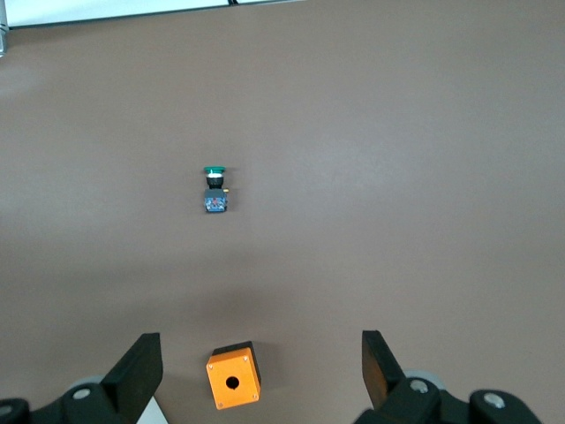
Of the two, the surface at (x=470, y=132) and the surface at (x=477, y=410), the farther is the surface at (x=470, y=132).
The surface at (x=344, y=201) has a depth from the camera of 605 mm.
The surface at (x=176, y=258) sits 612 mm from the camera.
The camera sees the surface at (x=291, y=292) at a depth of 611 mm.
